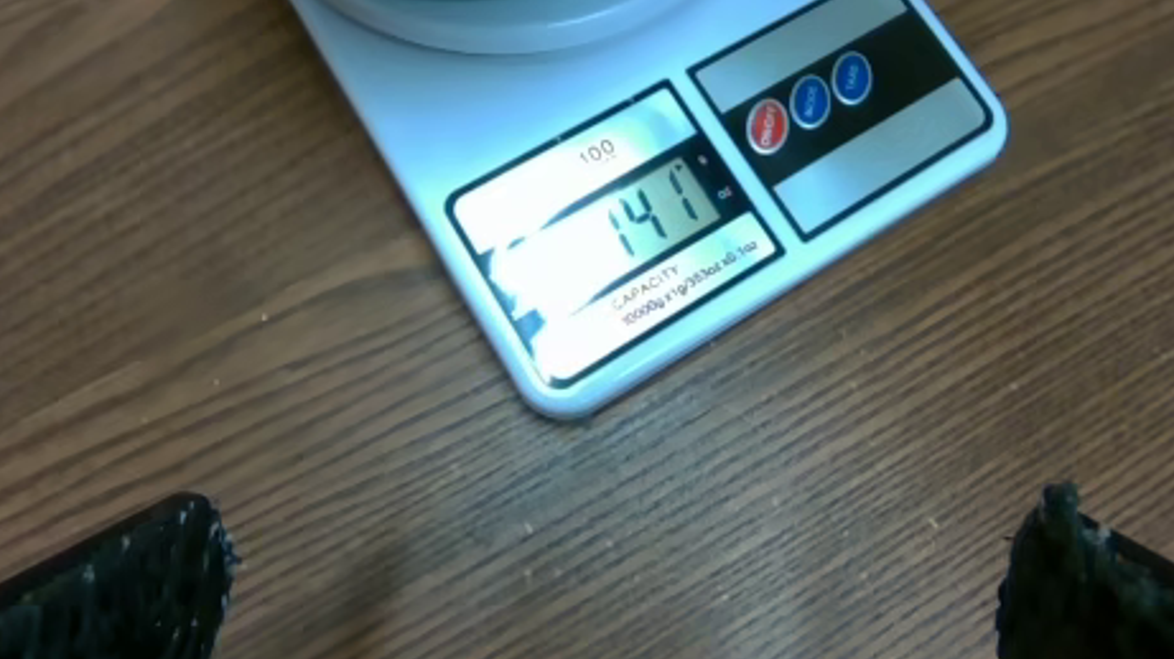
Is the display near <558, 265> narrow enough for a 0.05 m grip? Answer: Yes.
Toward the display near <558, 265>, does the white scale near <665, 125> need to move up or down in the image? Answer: Down.
